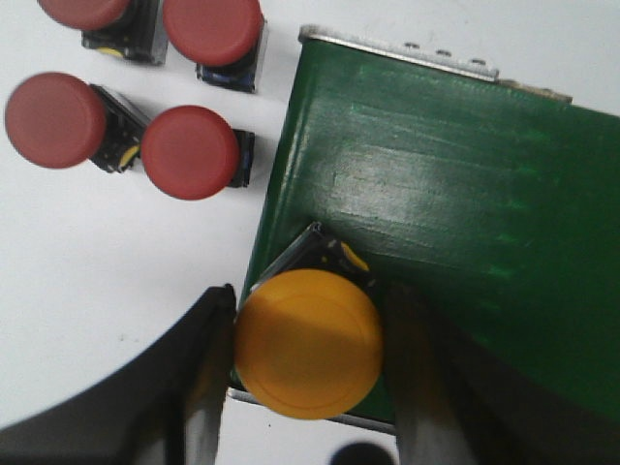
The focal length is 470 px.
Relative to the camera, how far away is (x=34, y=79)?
183 mm

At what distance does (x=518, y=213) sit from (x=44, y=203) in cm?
24.1

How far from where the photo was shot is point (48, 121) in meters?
0.18

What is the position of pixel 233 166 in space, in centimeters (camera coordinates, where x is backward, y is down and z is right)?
(-19.0, -1.8, -3.1)

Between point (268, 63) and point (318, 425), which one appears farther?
point (318, 425)

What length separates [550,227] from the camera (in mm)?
196

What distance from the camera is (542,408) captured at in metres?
0.07

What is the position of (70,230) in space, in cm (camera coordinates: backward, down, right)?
(-26.4, 1.1, -13.3)

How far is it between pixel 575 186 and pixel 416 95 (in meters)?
0.07

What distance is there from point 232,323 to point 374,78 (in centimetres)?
11.5

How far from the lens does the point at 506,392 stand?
2.90 inches

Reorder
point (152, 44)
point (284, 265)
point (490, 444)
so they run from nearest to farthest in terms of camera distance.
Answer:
point (490, 444) → point (284, 265) → point (152, 44)

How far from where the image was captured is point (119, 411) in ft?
0.22

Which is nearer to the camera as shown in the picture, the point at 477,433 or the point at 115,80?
the point at 477,433

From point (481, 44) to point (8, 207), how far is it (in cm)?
27.2

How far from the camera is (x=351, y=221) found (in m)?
0.20

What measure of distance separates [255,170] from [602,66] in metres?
0.20

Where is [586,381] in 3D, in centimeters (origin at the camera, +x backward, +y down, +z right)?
(-20.2, 7.2, 11.7)

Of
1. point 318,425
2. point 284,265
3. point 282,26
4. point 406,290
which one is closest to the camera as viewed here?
point 406,290

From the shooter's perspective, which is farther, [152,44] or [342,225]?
[152,44]

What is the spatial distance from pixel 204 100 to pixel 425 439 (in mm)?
210

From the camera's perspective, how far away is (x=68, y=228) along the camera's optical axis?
0.867ft

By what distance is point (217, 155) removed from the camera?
186 millimetres
